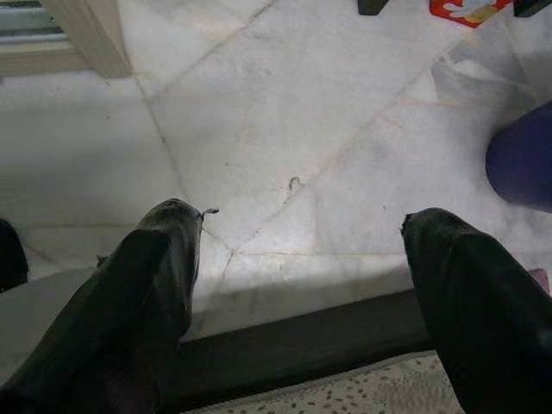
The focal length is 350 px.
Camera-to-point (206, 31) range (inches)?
24 inches.
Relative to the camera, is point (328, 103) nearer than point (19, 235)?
No.
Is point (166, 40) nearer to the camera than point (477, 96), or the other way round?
Point (166, 40).
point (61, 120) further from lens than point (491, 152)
No.
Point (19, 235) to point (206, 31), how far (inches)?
17 inches.
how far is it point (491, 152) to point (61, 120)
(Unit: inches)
30 inches.
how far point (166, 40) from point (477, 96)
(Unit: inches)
24 inches.
